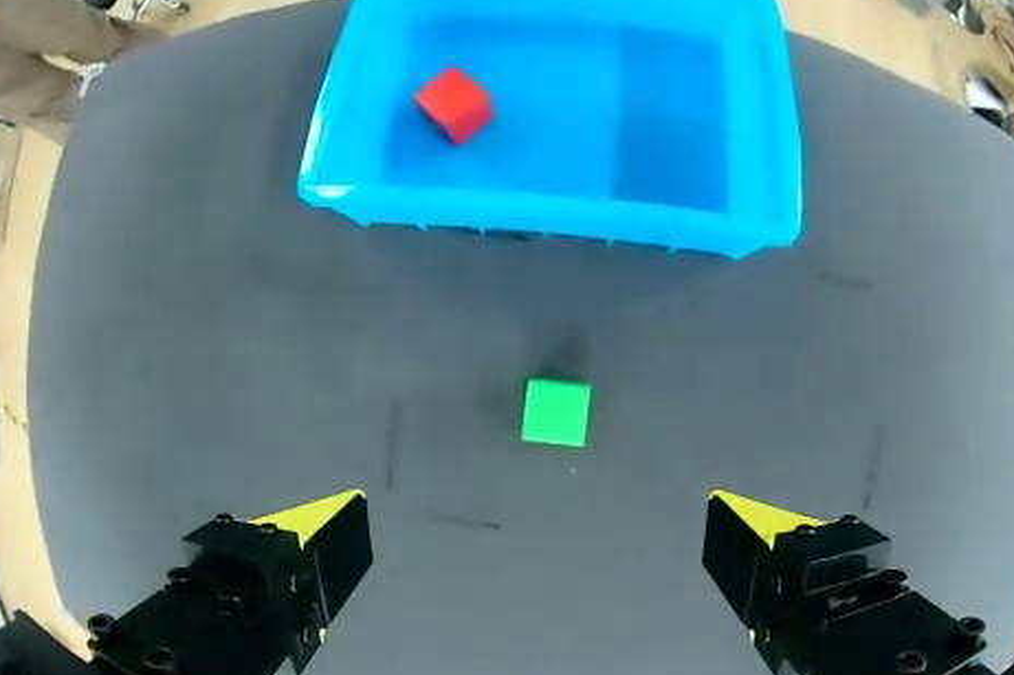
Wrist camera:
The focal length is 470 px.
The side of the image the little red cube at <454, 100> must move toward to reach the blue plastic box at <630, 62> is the right.
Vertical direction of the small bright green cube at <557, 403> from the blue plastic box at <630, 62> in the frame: down
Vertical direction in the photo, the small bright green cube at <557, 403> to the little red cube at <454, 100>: up.
